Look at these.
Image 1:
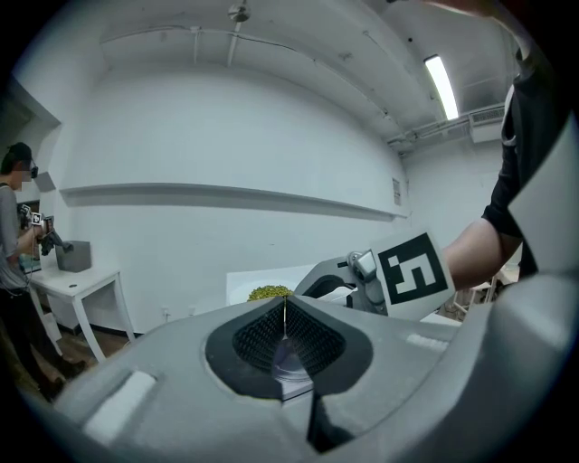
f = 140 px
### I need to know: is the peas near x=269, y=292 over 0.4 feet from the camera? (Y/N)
Y

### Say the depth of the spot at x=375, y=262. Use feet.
~0.4 feet

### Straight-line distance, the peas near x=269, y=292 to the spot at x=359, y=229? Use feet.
~6.7 feet

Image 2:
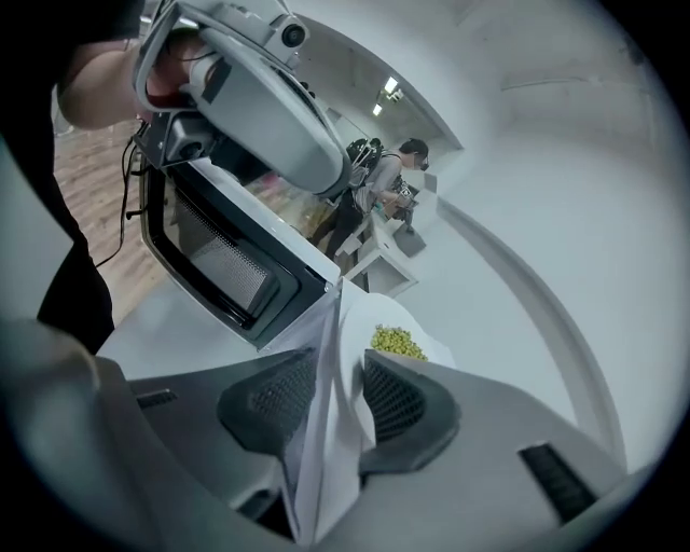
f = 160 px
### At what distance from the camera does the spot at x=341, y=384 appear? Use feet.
~0.3 feet

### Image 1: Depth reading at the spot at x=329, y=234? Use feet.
~5.5 feet

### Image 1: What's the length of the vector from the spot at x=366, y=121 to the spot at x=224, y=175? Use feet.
~8.5 feet

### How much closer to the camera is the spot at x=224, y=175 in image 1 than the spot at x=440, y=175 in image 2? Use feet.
1.8 feet

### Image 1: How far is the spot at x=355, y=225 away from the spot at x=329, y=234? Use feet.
~1.7 feet

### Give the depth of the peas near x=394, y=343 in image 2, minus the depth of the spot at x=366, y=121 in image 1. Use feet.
-5.7 feet

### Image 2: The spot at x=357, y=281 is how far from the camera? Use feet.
~6.8 feet

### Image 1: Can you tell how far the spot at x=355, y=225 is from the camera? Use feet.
~6.2 feet

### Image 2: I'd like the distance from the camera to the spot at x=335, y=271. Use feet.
~0.6 feet

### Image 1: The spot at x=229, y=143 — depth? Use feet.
~3.4 feet

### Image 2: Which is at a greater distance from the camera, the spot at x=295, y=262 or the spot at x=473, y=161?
the spot at x=473, y=161

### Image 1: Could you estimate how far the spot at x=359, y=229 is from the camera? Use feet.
~6.4 feet

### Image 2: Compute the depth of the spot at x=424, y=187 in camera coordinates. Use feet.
~6.7 feet

